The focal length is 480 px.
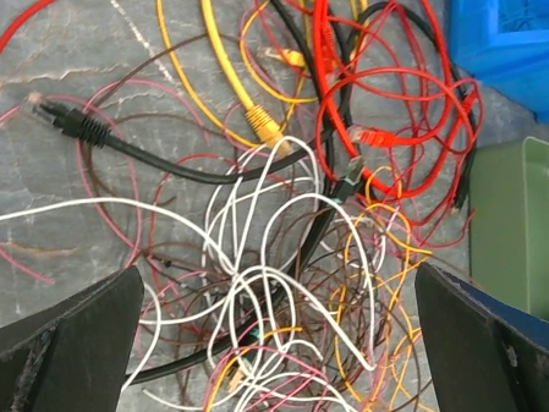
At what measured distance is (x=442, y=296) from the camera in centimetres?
12.4

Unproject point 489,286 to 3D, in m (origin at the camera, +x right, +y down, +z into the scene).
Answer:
(0.206, 0.077, 0.451)

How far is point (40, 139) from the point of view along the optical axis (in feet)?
0.835

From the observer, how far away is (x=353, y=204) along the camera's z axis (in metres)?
0.378

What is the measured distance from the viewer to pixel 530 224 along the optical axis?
0.546m

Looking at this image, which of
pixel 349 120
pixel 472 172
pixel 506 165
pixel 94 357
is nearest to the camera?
pixel 94 357

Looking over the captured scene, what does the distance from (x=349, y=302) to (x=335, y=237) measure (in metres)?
0.051

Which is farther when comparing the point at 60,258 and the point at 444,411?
the point at 60,258

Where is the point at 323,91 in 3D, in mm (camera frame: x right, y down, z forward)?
(34, -80, 335)

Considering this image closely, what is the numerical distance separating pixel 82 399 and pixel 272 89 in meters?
0.271

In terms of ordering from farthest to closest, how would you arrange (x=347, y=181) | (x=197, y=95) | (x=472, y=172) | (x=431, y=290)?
1. (x=472, y=172)
2. (x=347, y=181)
3. (x=197, y=95)
4. (x=431, y=290)

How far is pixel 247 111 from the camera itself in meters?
0.325

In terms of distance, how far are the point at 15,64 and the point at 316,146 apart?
18.8cm

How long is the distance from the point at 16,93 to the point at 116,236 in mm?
90

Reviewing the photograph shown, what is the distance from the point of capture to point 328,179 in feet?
1.132

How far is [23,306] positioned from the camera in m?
0.242

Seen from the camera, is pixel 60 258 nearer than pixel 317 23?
Yes

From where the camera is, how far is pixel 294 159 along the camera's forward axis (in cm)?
32.3

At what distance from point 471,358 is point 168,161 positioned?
20.5cm

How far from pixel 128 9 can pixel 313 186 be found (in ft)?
0.552

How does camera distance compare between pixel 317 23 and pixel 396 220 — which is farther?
pixel 396 220

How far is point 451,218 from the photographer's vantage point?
46.0 centimetres

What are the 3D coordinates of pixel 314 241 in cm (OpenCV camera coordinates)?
(2.7, 2.4, 32.5)
